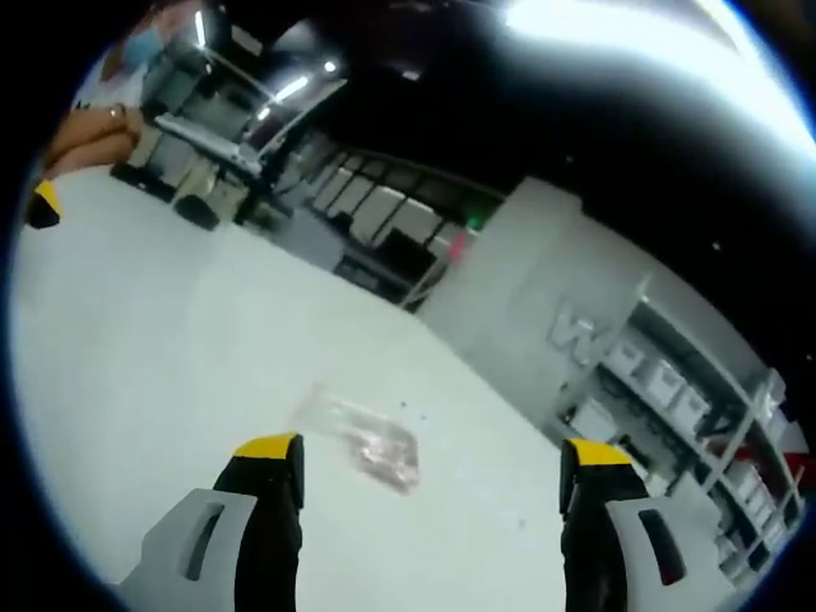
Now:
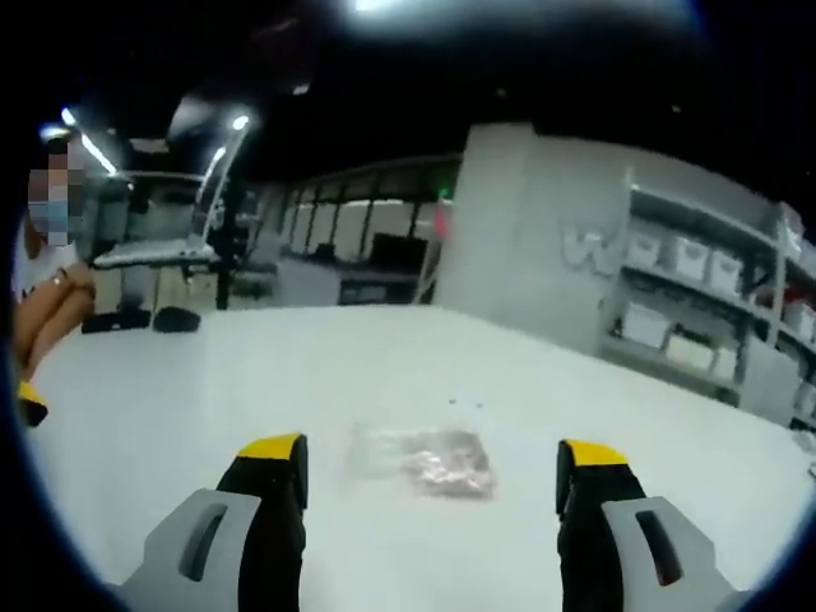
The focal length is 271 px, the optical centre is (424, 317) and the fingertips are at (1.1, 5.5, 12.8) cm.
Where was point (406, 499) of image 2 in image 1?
[341, 465]
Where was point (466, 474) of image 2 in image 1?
[396, 465]
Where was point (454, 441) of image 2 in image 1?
[396, 435]
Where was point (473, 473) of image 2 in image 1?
[403, 466]
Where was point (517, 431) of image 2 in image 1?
[448, 452]
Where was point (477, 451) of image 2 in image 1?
[411, 451]
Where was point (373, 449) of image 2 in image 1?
[325, 409]
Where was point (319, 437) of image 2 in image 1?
[283, 380]
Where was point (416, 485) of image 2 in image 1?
[353, 455]
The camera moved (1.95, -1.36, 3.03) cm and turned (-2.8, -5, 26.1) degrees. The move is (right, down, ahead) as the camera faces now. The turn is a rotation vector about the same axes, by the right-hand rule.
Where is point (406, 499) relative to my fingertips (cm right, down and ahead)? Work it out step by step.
In image 1: (341, 465)
Lens distortion: too large to triangulate
Estimated depth: about 17.3 cm
Right of the camera: about -1.4 cm
Down from the camera: about 13.9 cm
From the fingertips = (right, down, depth) - fingertips = (-1.4, 13.9, 17.3) - (1.1, 5.5, 12.8) = (-2.5, 8.4, 4.5) cm
Between the fingers? no
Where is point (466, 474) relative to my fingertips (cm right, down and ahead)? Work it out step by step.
In image 1: (396, 465)
Lens distortion: too large to triangulate
Estimated depth: about 19.4 cm
Right of the camera: about 3.4 cm
Down from the camera: about 13.0 cm
From the fingertips = (right, down, depth) - fingertips = (3.4, 13.0, 19.4) - (1.1, 5.5, 12.8) = (2.3, 7.5, 6.6) cm
Between the fingers? no
